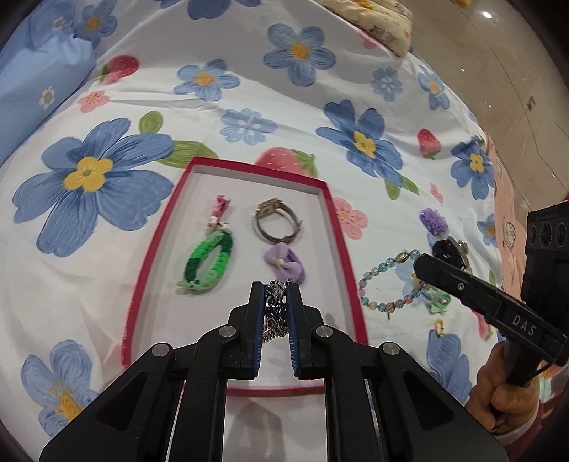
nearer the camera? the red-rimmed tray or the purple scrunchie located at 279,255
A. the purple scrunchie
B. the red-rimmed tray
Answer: B. the red-rimmed tray
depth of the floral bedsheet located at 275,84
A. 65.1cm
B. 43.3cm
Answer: B. 43.3cm
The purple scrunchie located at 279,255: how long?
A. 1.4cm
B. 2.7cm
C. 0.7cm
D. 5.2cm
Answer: D. 5.2cm
